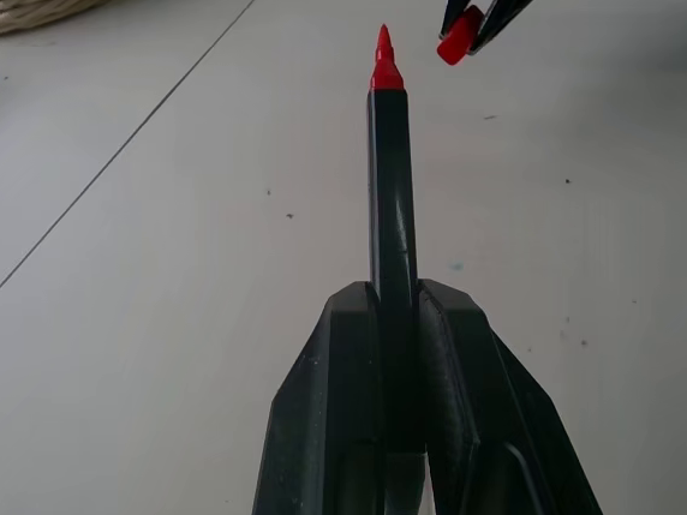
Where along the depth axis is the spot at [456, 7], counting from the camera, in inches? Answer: 7.3 inches
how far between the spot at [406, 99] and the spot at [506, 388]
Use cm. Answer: 6.7 centimeters
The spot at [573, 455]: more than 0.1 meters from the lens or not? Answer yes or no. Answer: no
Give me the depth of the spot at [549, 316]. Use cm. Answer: 16.5 centimeters
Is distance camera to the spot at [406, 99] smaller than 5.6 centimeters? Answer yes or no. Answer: no
